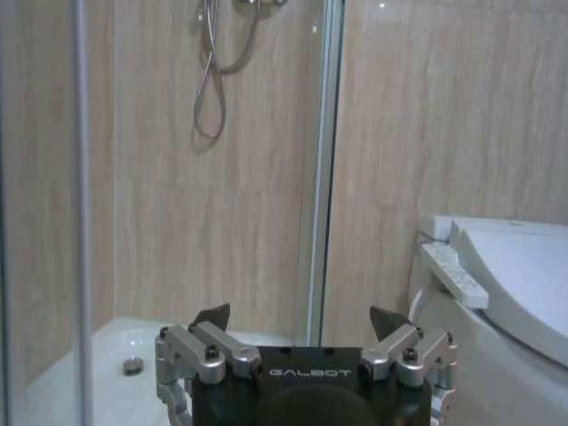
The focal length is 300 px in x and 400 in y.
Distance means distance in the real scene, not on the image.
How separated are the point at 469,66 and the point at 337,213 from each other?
0.665 meters

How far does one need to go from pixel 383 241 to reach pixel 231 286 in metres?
0.637

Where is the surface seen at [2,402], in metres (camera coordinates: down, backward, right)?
(0.206, -0.428, -0.406)

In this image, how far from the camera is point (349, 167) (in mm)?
1174

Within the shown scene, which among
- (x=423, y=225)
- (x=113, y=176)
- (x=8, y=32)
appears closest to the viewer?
(x=8, y=32)

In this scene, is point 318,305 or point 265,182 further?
point 265,182

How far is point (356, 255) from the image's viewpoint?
47.14 inches

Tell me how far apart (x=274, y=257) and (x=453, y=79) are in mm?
879

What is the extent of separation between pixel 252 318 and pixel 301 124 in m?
0.629

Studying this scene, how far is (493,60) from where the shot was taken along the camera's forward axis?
1.134 m

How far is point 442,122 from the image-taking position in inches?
45.36

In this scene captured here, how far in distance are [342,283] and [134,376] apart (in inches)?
32.03

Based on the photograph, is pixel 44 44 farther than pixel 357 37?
No

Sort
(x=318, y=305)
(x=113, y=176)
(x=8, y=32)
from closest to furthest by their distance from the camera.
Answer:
1. (x=8, y=32)
2. (x=318, y=305)
3. (x=113, y=176)

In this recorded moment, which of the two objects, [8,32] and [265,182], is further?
[265,182]

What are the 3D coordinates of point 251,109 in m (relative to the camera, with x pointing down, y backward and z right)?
(-0.308, -1.168, -0.128)

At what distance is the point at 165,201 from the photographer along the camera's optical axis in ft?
3.948

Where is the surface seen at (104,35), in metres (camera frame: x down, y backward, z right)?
(-0.495, -1.101, -0.667)

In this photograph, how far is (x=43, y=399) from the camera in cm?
85.5

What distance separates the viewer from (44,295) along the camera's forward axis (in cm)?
89.9

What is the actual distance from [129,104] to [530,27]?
1.575 meters

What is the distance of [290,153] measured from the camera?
117.5cm

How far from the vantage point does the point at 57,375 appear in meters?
0.932
